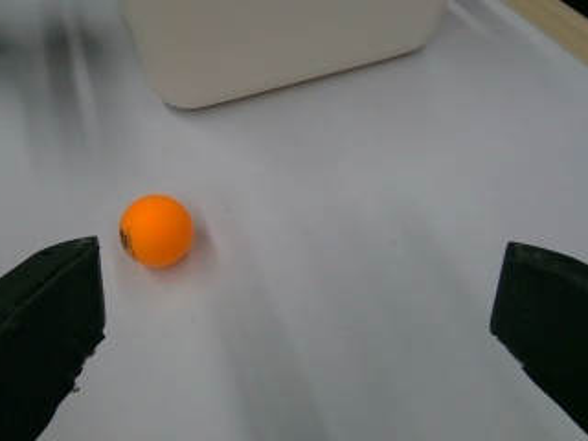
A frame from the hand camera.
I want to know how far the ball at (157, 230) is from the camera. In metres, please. I'd say 0.202 m.
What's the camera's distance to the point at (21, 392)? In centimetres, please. The point at (21, 392) sits about 5.8 cm away.
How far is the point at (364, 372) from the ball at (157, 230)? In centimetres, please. Just about 12.8 cm.
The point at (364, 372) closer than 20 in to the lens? yes
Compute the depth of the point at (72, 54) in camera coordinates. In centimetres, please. It's about 32.6 cm away.
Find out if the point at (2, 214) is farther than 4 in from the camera yes
